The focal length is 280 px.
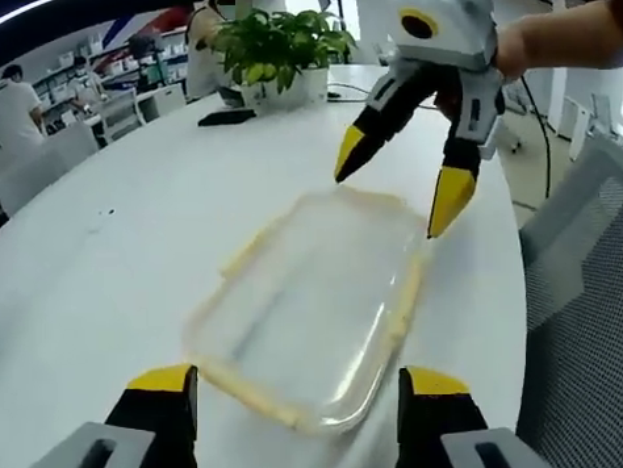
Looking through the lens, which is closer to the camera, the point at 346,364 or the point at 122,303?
the point at 346,364

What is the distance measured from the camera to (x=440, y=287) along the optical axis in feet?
0.765

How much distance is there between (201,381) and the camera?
0.578 feet

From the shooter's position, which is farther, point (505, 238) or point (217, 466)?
point (505, 238)

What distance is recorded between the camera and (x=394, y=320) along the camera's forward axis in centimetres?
21.2

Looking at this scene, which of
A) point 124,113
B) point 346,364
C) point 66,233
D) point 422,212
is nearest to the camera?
point 346,364

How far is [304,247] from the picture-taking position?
286mm

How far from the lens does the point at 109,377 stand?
17.1 cm

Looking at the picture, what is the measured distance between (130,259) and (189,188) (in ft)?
0.536

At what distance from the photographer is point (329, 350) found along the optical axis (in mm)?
197

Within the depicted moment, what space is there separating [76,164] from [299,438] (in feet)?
3.494

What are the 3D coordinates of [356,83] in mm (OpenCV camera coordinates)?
(188, -608, 1001)

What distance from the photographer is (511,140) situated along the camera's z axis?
2616 millimetres

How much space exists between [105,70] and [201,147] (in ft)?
18.142

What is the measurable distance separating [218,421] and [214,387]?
0.090ft

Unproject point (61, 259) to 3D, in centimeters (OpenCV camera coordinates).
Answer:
(-39.1, 3.7, 30.3)

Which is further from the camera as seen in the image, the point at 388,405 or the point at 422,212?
the point at 422,212

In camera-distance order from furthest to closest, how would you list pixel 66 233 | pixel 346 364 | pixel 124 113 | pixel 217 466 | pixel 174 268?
pixel 124 113, pixel 66 233, pixel 174 268, pixel 346 364, pixel 217 466

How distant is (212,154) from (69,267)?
342mm

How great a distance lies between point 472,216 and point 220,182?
367mm

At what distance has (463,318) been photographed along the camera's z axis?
0.672 ft

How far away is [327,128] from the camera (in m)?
0.568

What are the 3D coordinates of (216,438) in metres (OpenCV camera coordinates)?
(-0.063, 0.138, 0.143)
